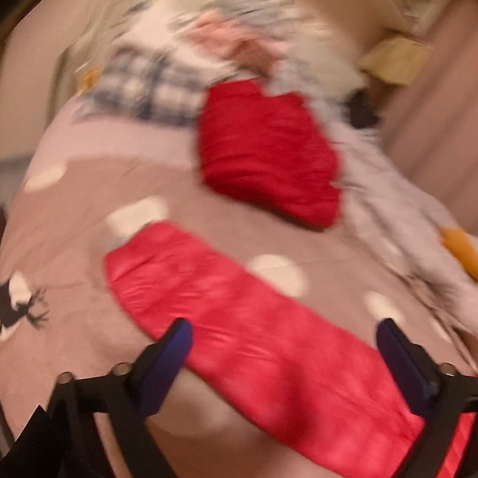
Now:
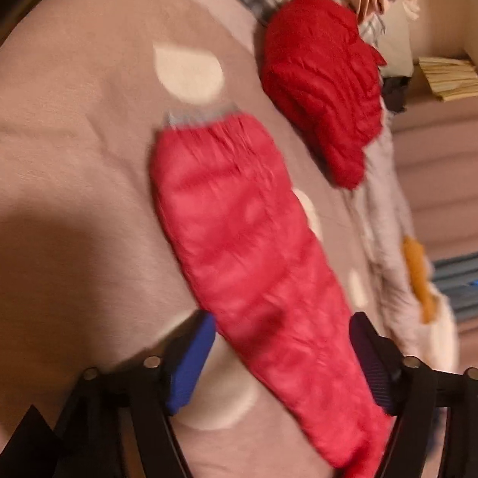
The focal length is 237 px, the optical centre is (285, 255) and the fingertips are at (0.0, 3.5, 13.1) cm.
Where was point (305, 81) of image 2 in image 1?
[229, 169]
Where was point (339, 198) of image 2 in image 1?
[331, 238]
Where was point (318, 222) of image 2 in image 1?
[299, 270]
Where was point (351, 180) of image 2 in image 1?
[324, 218]
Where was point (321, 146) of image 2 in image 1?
[279, 208]
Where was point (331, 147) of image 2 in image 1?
[285, 204]
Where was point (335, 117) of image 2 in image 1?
[272, 179]
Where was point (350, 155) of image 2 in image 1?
[312, 199]
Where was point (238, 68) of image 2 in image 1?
[180, 189]
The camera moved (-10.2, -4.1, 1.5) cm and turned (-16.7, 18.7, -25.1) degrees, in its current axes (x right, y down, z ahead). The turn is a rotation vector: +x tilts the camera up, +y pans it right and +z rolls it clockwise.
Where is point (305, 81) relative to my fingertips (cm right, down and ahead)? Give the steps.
Match in image 1: (229, 169)
Lens distortion: too large to triangulate
Depth ≈ 20.0 cm
Right of the camera ≈ 2.1 cm
Down from the camera ≈ -18.3 cm
Offset = (right, down, depth) - fingertips = (2.1, -18.3, 20.0) - (0.0, 3.5, 13.1) = (2.1, -21.8, 6.9) cm
Between the fingers? no
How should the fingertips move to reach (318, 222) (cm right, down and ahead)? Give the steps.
Match in image 1: (299, 270)
Lens distortion: small
Corrected for the turn = (299, 270) rotated by (16.7, -18.7, 25.1) degrees = (229, 188)
Disparity in x = 229 - 318 = -89 px
Pixels from centre = 229 - 285 = -56 px
Depth = (focal length × move right - pixels from centre × move ahead) / disparity = (237 × (-10.2) - (-56) × 1.5) / (-89) = (-2417.4 - (-84)) / (-89) = -2333.4 / (-89) = 26.2 cm
Right of the camera = (x - centre x) × depth / focal length = (318 - 285) × 26.2 / 237 = 3.6 cm
Down from the camera = (y - centre y) × depth / focal length = (222 - 255) × 26.2 / 237 = -3.6 cm
Offset = (right, down, depth) - fingertips = (3.6, -3.6, 26.2) - (0.0, 3.5, 13.1) = (3.6, -7.1, 13.1) cm
Between the fingers? no
